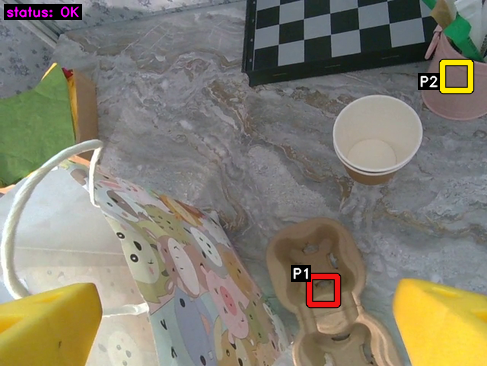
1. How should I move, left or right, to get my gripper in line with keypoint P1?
Right.
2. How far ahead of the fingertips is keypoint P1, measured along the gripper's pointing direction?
~20.0 cm.
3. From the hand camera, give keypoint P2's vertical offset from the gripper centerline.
Up by 4.0 cm.
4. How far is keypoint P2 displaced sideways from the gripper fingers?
Right by 23.3 cm.
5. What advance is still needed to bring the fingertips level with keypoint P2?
~27.1 cm.
